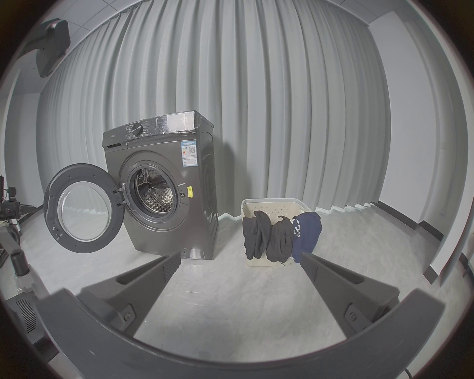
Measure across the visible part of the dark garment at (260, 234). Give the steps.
True span ≈ 12.0 cm
Endpoints: (243, 236), (270, 233)
Apparent span = sqrt((270 - 243)^2 + (236 - 233)^2) = 27 px
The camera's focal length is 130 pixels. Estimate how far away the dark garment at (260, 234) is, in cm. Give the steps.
Depth = focal length * true span / apparent span = 130 * 12.0 / 27 = 57.8 cm
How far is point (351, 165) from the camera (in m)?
1.108
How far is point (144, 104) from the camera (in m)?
0.847
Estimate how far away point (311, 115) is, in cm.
96.8
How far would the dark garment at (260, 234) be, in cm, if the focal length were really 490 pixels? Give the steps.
Depth = focal length * true span / apparent span = 490 * 12.0 / 27 = 217.8 cm
